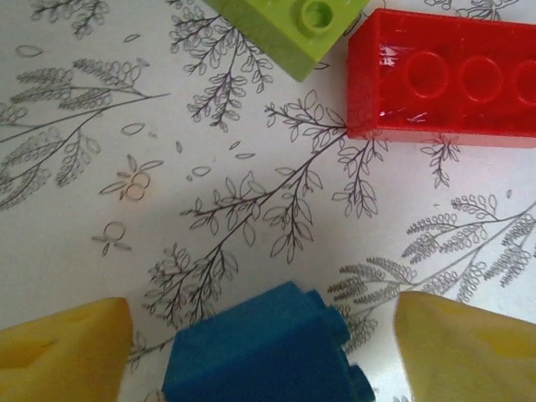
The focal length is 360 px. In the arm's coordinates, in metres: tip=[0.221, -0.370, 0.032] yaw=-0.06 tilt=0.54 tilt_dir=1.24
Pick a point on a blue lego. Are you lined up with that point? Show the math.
Blue lego: at (253, 357)
Spot straight below the gripper: (262, 312)
Offset right in the image ≈ -0.005 m
Offset up in the image ≈ -0.004 m
Image right, in the arm's axes = (cos(yaw), sin(yaw)) = (cos(-0.06), sin(-0.06)) = (0.998, -0.060)
Image up, in the arm's axes = (-sin(yaw), cos(yaw)) = (0.060, 0.998)
Move = offset right × image right + offset up × image up = -0.005 × (0.998, -0.060) + (-0.004) × (0.060, 0.998) = (-0.005, -0.004) m
Goal = tip + move = (0.221, -0.370) + (-0.005, -0.004) = (0.216, -0.374) m
Distance to move = √((-0.005)² + (-0.004)²) = 0.006 m
Lined up (within 0.02 m)? 0.006 < 0.02, so yes
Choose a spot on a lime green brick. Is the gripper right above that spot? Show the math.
Lime green brick: at (276, 7)
Spot straight below the gripper: (262, 312)
Offset right in the image ≈ 0.003 m
Offset up in the image ≈ 0.079 m
Image right, in the arm's axes = (cos(yaw), sin(yaw)) = (cos(-0.06), sin(-0.06)) = (0.998, -0.060)
Image up, in the arm's axes = (-sin(yaw), cos(yaw)) = (0.060, 0.998)
Move = offset right × image right + offset up × image up = 0.003 × (0.998, -0.060) + 0.079 × (0.060, 0.998) = (0.008, 0.079) m
Goal = tip + move = (0.221, -0.370) + (0.008, 0.079) = (0.229, -0.291) m
Distance to move = √(0.008² + 0.079²) = 0.079 m
Lined up (within 0.02 m)? 0.079 ≥ 0.02, so no
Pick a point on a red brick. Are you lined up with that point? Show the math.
Red brick: at (450, 74)
Spot straight below the gripper: (262, 312)
Offset right in the image ≈ 0.052 m
Offset up in the image ≈ 0.063 m
Image right, in the arm's axes = (cos(yaw), sin(yaw)) = (cos(-0.06), sin(-0.06)) = (0.998, -0.060)
Image up, in the arm's axes = (-sin(yaw), cos(yaw)) = (0.060, 0.998)
Move = offset right × image right + offset up × image up = 0.052 × (0.998, -0.060) + 0.063 × (0.060, 0.998) = (0.056, 0.060) m
Goal = tip + move = (0.221, -0.370) + (0.056, 0.060) = (0.277, -0.310) m
Distance to move = √(0.056² + 0.060²) = 0.082 m
Lined up (within 0.02 m)? 0.082 ≥ 0.02, so no
